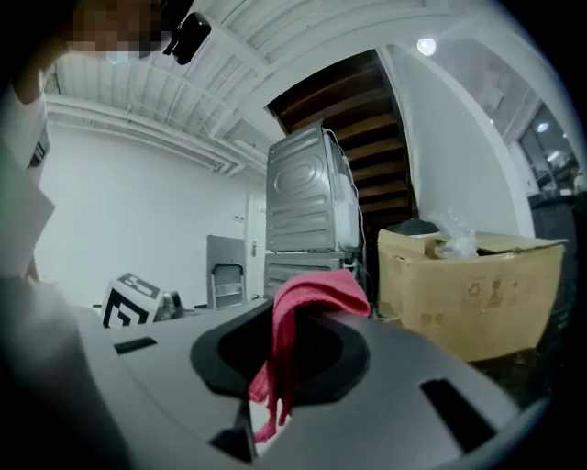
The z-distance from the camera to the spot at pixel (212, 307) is 166cm.
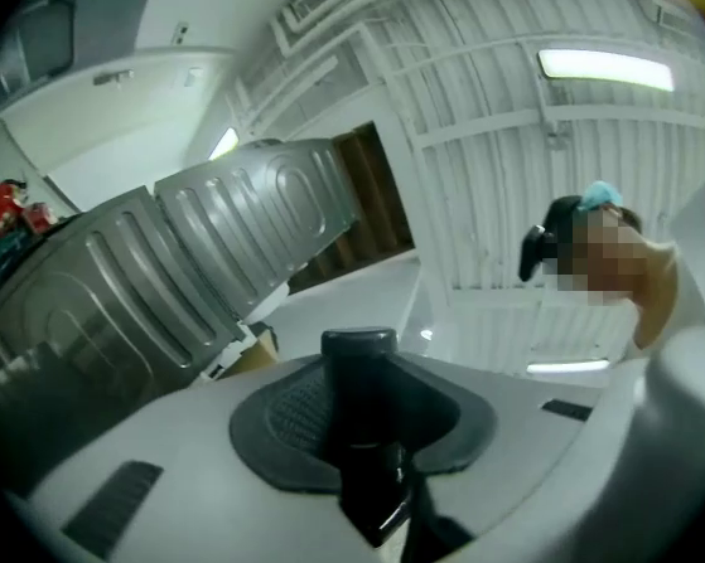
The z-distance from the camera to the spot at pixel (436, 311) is 216cm.
